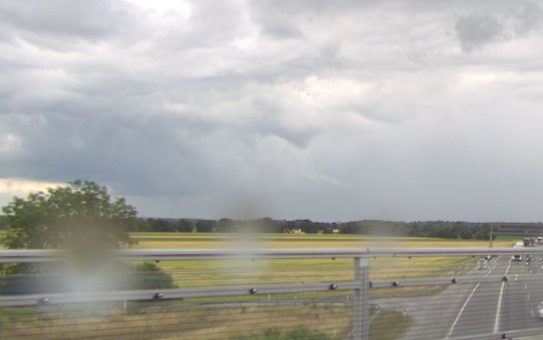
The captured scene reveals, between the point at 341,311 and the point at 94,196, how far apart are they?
30.6 meters

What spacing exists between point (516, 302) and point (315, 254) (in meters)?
1.70

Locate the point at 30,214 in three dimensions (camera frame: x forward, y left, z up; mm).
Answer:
(82164, 25327, -4897)

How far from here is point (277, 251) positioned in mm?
3887

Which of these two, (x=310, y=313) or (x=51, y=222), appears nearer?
(x=310, y=313)

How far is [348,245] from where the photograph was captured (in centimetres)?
406

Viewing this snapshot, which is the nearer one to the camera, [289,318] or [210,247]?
[210,247]

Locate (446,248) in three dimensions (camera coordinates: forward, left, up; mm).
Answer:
(4461, -1137, -492)

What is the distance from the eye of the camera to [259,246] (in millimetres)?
3803

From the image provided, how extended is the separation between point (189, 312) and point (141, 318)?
6113 millimetres

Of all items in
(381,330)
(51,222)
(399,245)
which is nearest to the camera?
(399,245)

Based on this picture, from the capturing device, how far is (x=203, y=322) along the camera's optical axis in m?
71.0

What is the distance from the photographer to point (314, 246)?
3.99 meters

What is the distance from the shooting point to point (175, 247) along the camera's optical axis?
11.8 ft

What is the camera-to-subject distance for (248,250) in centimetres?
377

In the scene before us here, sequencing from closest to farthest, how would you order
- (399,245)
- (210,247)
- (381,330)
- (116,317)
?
(210,247) → (399,245) → (381,330) → (116,317)

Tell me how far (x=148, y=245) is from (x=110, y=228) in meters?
81.6

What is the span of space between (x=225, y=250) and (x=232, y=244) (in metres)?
0.11

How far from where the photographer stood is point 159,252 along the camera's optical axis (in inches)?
140

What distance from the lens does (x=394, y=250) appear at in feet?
14.0

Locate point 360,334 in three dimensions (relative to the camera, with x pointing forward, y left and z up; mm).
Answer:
(57122, -7305, -13134)

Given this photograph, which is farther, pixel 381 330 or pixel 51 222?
pixel 51 222

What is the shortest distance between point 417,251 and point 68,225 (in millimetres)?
79571
